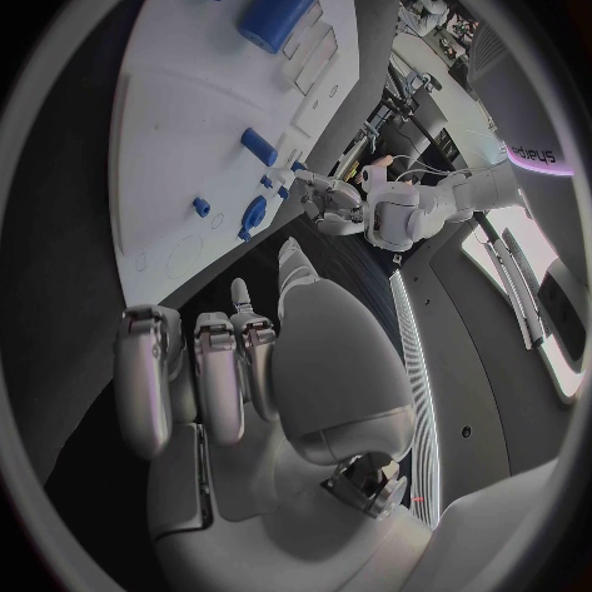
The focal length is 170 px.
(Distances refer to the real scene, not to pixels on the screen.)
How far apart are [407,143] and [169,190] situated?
181.5 cm

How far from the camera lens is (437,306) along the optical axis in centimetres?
163.0

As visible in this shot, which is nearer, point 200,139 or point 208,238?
point 200,139

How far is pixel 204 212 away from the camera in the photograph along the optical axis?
140 millimetres

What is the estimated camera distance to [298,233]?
1.355m

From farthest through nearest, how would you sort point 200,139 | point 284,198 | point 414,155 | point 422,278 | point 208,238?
1. point 422,278
2. point 414,155
3. point 284,198
4. point 208,238
5. point 200,139

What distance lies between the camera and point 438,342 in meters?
1.386

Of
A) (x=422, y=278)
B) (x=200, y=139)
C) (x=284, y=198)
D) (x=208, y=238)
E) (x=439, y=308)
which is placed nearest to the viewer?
(x=200, y=139)

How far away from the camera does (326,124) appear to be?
11.48 inches

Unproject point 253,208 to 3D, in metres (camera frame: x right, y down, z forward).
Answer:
(-0.074, -0.123, 0.273)

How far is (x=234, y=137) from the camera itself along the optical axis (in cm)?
12.4

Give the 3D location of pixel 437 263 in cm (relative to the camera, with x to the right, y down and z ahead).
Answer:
(207.0, -38.1, 194.5)

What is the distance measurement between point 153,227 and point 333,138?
0.518m

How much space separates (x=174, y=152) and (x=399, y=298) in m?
2.866

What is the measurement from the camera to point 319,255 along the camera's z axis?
1435mm

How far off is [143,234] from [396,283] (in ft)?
10.363

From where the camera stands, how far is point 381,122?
3.430 feet

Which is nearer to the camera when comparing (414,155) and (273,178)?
(273,178)

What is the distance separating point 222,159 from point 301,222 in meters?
1.433

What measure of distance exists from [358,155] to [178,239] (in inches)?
80.22

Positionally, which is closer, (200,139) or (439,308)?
(200,139)

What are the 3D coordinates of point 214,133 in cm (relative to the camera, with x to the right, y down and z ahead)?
(-6.5, -10.6, 10.2)

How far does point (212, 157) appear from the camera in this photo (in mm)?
118
